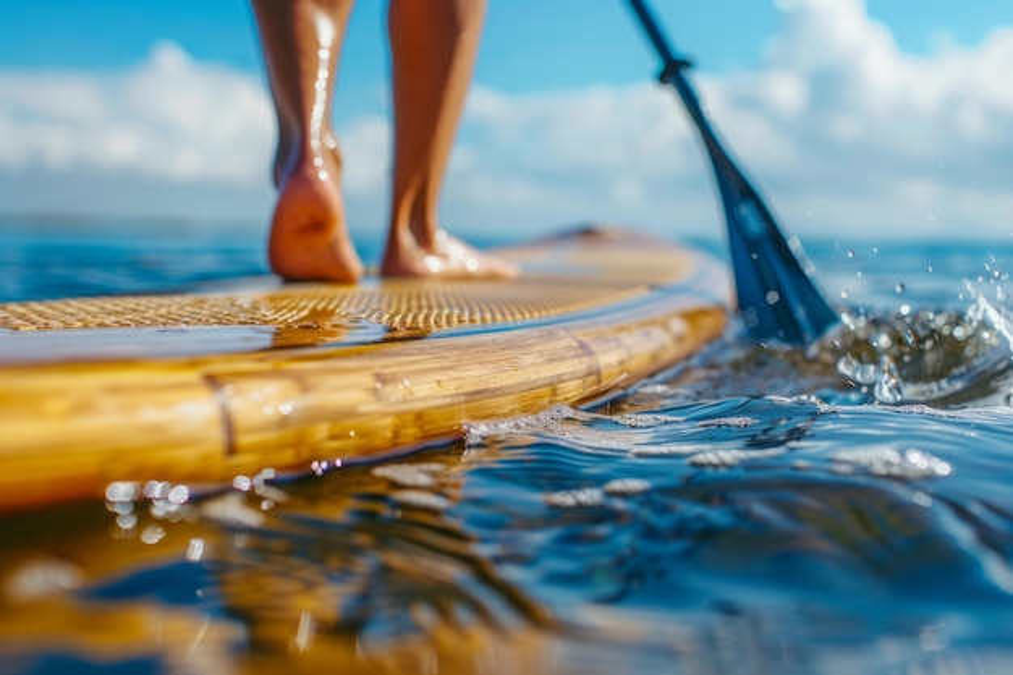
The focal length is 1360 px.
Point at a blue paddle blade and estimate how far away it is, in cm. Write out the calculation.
Position in the image: (771, 275)
Endpoints: (722, 180), (805, 343)
Size in pixels = √((805 - 722)² + (343 - 180)²) = 183 px
True size ≈ 29.0 cm
Depth = focal length × true size / size in pixels = 1360 × 29.0 / 183 = 215.5 cm
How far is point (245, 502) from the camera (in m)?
1.194
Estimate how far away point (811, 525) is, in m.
1.183
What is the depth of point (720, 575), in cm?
114.2
